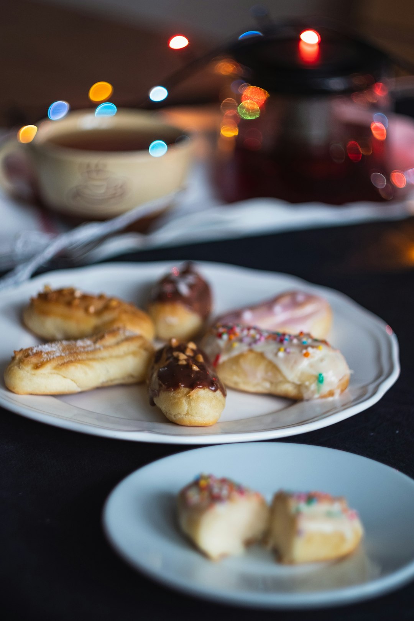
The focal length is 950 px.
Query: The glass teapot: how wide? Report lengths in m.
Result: Approx. 0.149 m.
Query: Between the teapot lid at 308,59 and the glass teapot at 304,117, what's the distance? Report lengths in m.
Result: Approx. 0.048 m.
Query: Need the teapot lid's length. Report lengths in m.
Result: Approx. 0.126 m.
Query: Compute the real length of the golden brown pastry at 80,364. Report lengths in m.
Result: Approx. 0.083 m.
